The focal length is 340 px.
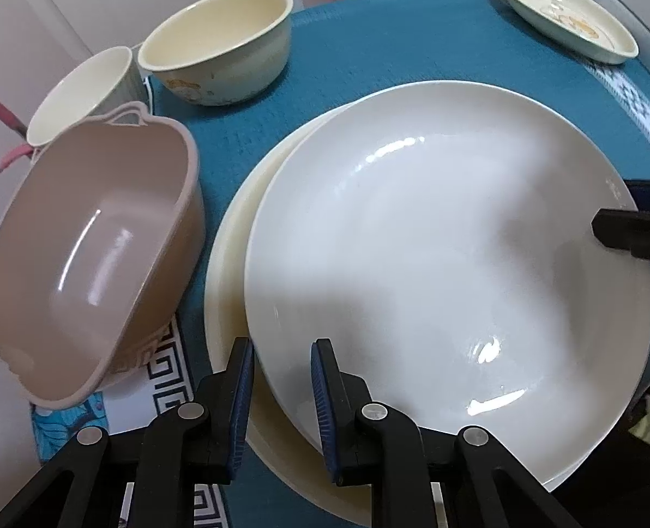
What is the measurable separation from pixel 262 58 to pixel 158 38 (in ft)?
0.388

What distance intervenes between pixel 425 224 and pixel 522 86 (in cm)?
20.5

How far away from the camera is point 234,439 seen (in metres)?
0.070

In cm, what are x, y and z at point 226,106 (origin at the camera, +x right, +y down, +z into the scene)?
(-8.3, -14.0, 26.2)

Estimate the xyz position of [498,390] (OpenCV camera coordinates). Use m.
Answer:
(0.089, 0.061, 0.142)

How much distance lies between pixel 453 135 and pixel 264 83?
151mm

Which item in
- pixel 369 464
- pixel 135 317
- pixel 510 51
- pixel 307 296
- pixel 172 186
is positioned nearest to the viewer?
pixel 369 464

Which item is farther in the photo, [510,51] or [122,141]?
[510,51]

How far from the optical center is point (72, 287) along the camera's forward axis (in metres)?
0.206

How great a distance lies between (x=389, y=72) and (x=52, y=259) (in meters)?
0.319

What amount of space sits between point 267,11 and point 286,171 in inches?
7.34

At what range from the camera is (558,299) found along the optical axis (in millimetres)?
149

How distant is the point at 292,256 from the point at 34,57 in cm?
122.8

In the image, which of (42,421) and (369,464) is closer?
(369,464)

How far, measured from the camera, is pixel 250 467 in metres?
0.149

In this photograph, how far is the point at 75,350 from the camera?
17.6cm

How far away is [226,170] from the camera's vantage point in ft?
0.761

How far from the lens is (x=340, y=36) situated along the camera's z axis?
28.6 centimetres

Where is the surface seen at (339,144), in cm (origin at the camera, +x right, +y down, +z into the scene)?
(0.9, -6.2, 16.7)

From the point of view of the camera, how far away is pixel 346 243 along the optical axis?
6.59 inches

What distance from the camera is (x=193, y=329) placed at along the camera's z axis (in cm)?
18.4

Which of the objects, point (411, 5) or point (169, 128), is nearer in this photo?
point (169, 128)

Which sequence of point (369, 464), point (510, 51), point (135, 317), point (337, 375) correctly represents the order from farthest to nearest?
1. point (510, 51)
2. point (135, 317)
3. point (337, 375)
4. point (369, 464)
